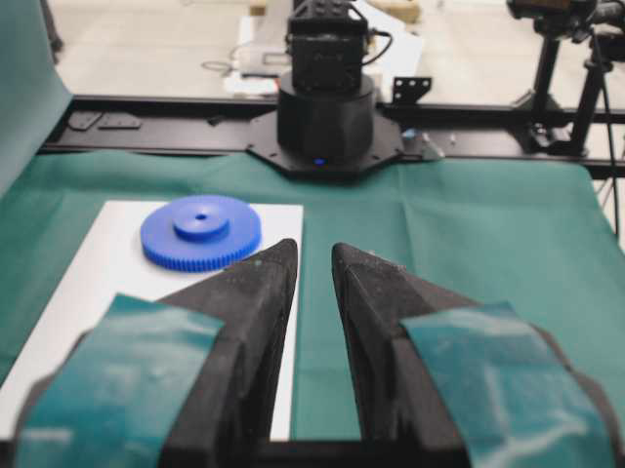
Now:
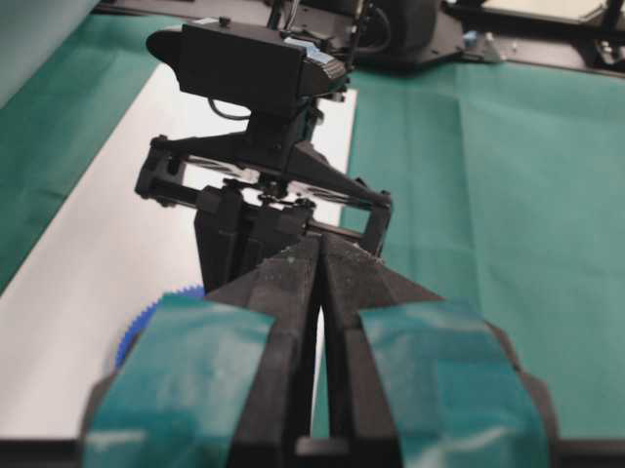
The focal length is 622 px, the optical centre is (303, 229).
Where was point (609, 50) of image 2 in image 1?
[543, 131]
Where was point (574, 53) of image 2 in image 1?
[510, 139]
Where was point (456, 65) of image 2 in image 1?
[397, 168]
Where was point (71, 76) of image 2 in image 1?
[18, 223]
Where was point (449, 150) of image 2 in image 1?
[398, 257]
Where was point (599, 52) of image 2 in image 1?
[533, 135]
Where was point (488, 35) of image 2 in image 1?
[424, 135]
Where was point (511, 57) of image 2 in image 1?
[449, 152]
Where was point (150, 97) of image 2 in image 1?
[98, 237]
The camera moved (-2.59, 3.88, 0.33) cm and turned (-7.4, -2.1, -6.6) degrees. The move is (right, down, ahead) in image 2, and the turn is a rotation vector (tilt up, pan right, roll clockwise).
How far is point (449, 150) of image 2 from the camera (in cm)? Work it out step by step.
In image 1: (398, 257)
Lens distortion: small
Corrected for the turn = (398, 257) rotated by (7.4, 2.1, 6.6) degrees = (422, 189)
Parallax in y = 189 − 150 = 39 px
Pixels from centre = 189 − 229 = -40 px
Depth = (focal length × move down − pixels from centre × move ahead) ÷ parallax = (622 × 3.88 − (-40) × 0.33) ÷ 39 = (2413.36 − (-13.2)) ÷ 39 = 2426.56 ÷ 39 = 62.2 cm
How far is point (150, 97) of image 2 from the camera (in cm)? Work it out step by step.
In image 1: (98, 237)
Lens distortion: small
Corrected for the turn = (98, 237) rotated by (7.4, 2.1, 6.6) degrees = (126, 135)
Parallax in y = 135 − 97 = 38 px
Pixels from centre = 135 − 229 = -94 px
Depth = (focal length × move down − pixels from centre × move ahead) ÷ parallax = (622 × 3.88 − (-94) × 0.33) ÷ 38 = (2413.36 − (-31.02)) ÷ 38 = 2444.38 ÷ 38 = 64.3 cm
